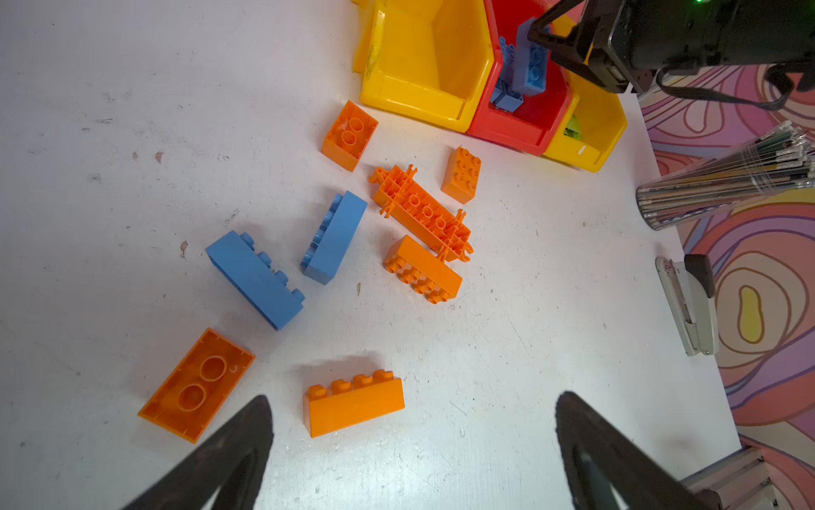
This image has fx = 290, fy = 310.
Output the position of the jagged assembly minus the position of the fingertips, along camera axes x right, y down, z forward, in mm.

(11, -84, 170)

